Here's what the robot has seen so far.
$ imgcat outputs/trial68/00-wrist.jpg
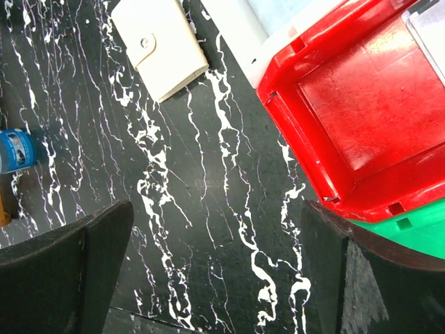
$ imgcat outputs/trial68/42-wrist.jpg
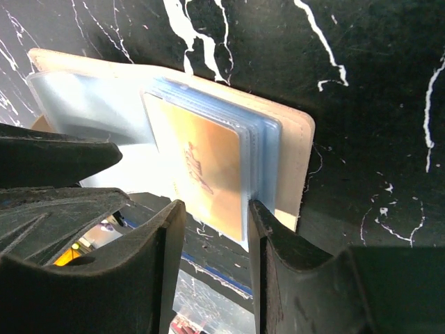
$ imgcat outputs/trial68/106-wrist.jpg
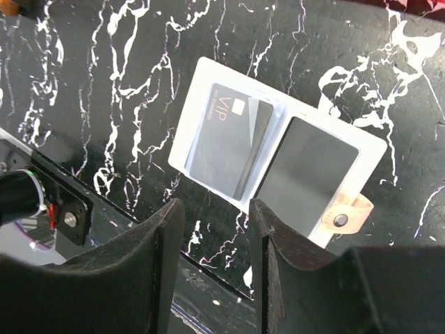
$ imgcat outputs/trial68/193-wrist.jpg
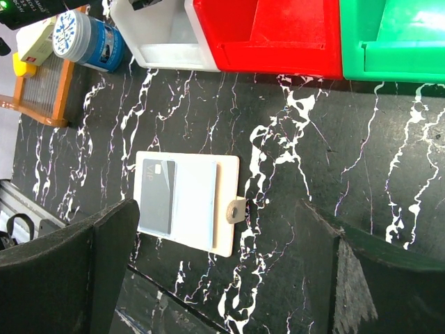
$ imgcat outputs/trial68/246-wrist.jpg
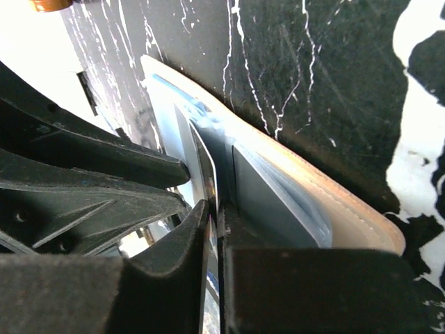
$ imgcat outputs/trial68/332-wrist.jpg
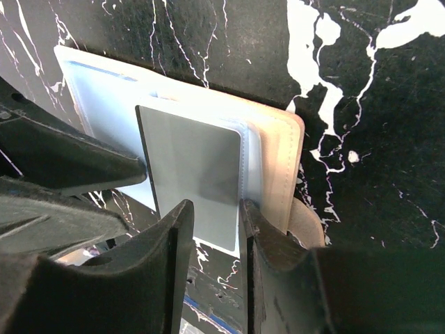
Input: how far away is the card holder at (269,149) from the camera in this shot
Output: approximately 12.0cm
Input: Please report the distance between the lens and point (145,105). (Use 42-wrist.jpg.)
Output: approximately 14.7cm
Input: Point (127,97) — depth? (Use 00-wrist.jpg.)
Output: approximately 36.1cm
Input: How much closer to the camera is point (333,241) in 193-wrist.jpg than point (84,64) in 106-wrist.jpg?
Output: 23.0cm
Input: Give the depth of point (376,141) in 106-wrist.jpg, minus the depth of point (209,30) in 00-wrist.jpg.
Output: -8.7cm
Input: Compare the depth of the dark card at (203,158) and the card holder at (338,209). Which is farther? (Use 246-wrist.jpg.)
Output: the dark card
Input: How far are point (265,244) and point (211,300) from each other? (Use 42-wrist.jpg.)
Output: approximately 35.9cm
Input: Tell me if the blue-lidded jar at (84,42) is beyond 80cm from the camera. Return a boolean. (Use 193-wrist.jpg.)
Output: false
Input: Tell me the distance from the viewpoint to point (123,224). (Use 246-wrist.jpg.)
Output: approximately 16.8cm
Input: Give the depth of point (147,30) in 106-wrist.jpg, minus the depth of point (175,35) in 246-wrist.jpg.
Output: 14.1cm
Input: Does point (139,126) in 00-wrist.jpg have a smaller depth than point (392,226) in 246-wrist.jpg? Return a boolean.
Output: false
